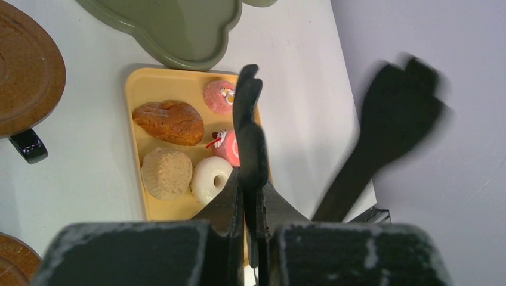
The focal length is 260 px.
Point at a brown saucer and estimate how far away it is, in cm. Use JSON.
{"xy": [32, 65], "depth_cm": 19.6}
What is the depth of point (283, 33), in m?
0.57
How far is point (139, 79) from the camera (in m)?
0.34
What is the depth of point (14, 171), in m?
0.25
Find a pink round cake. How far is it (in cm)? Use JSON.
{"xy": [220, 89], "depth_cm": 39.1}
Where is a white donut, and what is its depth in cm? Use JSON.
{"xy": [213, 168], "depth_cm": 35.5}
